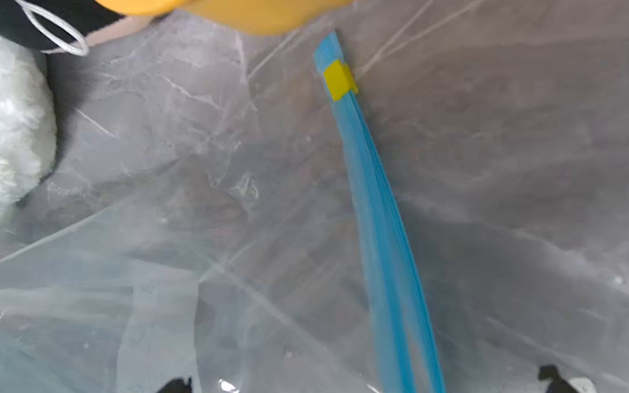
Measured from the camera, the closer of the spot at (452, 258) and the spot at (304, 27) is the spot at (452, 258).
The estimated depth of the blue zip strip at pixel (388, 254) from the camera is 15.0cm.
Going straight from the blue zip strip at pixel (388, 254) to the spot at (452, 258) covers 2.5cm.
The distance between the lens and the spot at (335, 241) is 17.0cm.
